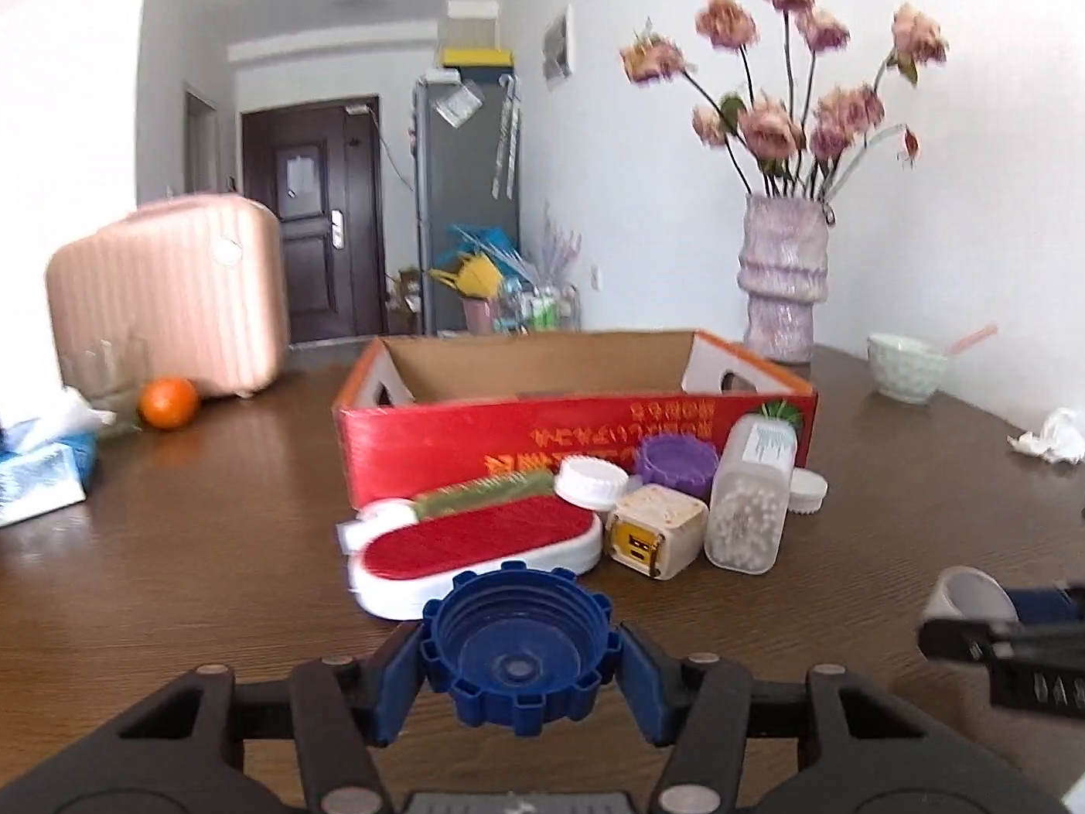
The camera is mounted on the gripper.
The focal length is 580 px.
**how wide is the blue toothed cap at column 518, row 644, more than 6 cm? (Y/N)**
N

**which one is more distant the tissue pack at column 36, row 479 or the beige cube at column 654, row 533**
the tissue pack

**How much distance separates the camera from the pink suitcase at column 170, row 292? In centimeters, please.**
53.2 cm

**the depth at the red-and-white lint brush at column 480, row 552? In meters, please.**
0.272 m

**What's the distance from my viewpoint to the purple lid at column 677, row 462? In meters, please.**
0.336 m

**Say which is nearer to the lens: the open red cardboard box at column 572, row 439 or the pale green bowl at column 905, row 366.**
the open red cardboard box

